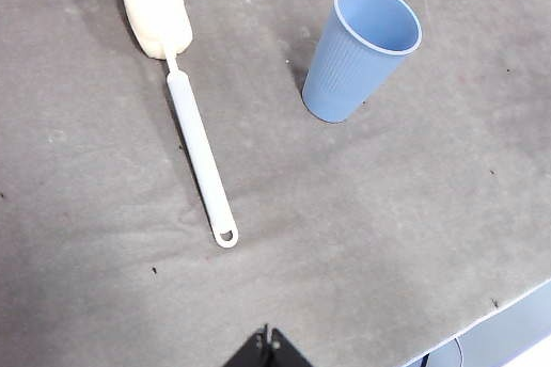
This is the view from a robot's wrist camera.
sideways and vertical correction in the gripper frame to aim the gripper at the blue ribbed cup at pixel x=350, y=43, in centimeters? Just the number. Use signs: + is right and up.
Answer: [6.8, 8.9]
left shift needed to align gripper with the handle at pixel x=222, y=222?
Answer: Yep
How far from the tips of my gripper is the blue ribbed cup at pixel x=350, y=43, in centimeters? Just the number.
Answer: 33.6
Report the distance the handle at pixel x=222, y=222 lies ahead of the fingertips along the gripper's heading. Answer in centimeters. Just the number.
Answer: 26.2
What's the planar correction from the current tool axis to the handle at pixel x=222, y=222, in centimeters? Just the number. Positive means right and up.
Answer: [-3.7, -4.7]
